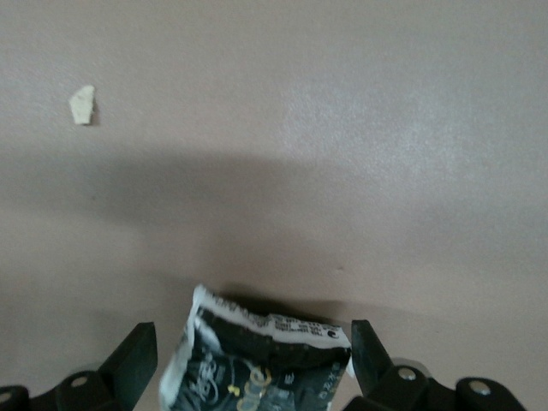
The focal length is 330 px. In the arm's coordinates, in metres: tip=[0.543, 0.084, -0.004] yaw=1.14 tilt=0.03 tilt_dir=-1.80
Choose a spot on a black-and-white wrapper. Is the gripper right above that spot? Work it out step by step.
Black-and-white wrapper: pixel (258, 360)
Where the gripper would land: (254, 327)
Offset right in the image ≈ 0.005 m
Offset up in the image ≈ 0.002 m
Image right, in the arm's axes = (cos(yaw), sin(yaw)) = (cos(1.14), sin(1.14)) = (0.418, 0.909)
Image up, in the arm's axes = (-sin(yaw), cos(yaw)) = (-0.909, 0.418)
Move = offset right × image right + offset up × image up = 0.005 × (0.418, 0.909) + 0.002 × (-0.909, 0.418) = (0.000, 0.005) m
New position = tip + move = (0.543, 0.084) + (0.000, 0.005) = (0.543, 0.089) m
Length of the move = √(0.000² + 0.005²) = 0.005 m
Lined up (within 0.02 m)? 0.005 < 0.02, so yes
